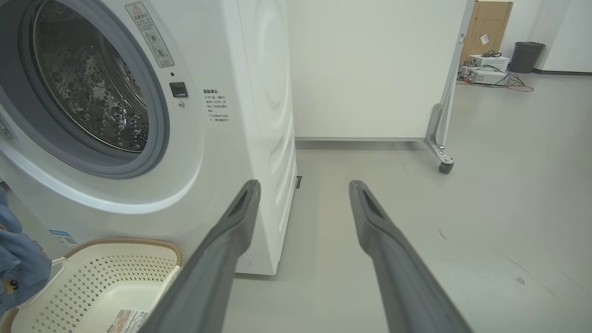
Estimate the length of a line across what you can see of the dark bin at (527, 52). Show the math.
Real size ≈ 28.7 cm
Edges: (522, 72), (530, 42)
Apparent size = √((530 − 522)² + (72 − 42)²) = 31 px
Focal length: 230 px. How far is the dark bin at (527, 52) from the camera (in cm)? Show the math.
Depth = focal length × real size / apparent size = 230 × 28.7 / 31 = 212.9 cm
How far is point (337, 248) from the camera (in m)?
0.650
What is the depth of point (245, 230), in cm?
8.7
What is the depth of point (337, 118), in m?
1.004
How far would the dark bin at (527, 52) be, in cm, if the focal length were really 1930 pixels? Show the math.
Depth = focal length × real size / apparent size = 1930 × 28.7 / 31 = 1786.8 cm
